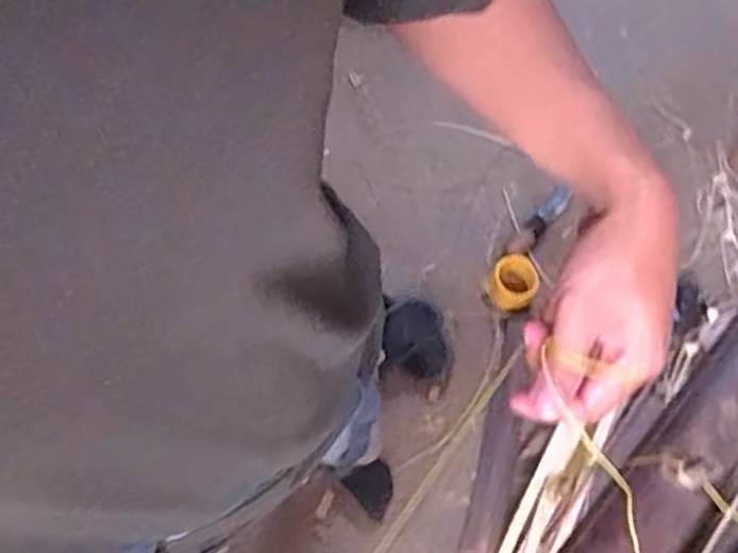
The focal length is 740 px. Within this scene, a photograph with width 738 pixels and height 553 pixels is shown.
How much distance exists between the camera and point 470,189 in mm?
1692

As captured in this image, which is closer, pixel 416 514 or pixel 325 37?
pixel 325 37

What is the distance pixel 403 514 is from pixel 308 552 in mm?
197

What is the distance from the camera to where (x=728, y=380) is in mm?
571

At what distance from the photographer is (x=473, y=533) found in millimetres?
1380

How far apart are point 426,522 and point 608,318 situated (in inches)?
43.82

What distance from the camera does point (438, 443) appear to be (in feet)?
4.829

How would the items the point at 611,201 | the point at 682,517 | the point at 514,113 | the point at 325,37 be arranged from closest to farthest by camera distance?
1. the point at 325,37
2. the point at 611,201
3. the point at 514,113
4. the point at 682,517

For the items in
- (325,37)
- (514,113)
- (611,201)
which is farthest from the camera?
(514,113)

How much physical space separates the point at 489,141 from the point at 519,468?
74.2 centimetres

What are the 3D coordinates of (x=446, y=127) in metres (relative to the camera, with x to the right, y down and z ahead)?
(0.180, -0.349, 1.733)

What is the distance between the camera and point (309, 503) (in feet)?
4.779

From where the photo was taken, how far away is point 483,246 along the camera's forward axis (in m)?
1.657

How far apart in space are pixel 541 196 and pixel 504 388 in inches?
18.43

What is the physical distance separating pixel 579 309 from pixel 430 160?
1.337 meters

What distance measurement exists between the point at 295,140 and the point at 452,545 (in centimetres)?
123.0

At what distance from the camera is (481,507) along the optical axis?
4.627 feet

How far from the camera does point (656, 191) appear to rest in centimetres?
39.6

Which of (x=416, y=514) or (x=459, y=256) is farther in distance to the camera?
(x=459, y=256)

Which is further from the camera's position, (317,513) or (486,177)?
(486,177)

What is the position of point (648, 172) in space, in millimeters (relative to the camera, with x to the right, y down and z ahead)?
(150, -56, 398)

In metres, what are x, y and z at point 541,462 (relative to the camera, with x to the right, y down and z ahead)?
(0.330, 0.354, 1.414)

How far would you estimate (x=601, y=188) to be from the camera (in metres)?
0.417
